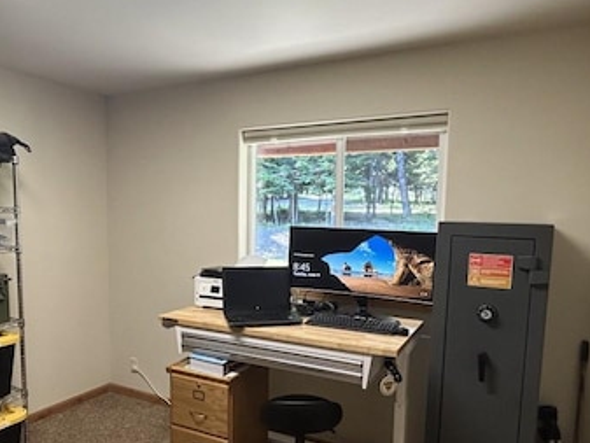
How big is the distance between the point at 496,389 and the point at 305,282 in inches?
48.5

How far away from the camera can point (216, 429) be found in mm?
2275

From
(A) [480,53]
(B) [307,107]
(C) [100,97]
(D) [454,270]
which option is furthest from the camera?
(C) [100,97]

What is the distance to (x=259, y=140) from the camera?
314cm

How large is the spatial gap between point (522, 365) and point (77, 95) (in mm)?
3556

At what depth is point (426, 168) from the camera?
104 inches

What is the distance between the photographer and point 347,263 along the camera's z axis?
2654mm

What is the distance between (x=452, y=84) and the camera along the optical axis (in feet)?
8.14

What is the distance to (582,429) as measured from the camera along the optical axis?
7.01ft

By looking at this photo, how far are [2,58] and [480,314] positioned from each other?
3199 millimetres

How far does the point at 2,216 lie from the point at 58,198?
1.94 ft

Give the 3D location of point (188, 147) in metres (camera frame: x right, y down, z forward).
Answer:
(-0.81, -0.53, 3.34)

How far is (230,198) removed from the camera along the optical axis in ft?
10.4

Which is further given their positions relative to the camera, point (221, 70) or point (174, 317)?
point (221, 70)

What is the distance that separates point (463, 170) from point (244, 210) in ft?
4.93

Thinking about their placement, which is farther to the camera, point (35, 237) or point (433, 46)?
point (35, 237)

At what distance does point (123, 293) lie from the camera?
3.67 meters

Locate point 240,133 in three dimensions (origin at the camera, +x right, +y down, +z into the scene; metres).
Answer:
(-0.39, -0.60, 3.15)

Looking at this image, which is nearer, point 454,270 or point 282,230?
point 454,270

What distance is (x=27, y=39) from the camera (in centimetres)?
252

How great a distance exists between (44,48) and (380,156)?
2097 millimetres

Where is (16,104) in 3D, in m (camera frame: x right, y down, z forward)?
(-1.94, -0.79, 3.10)

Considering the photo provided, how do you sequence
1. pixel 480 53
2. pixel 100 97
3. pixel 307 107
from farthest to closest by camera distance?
1. pixel 100 97
2. pixel 307 107
3. pixel 480 53
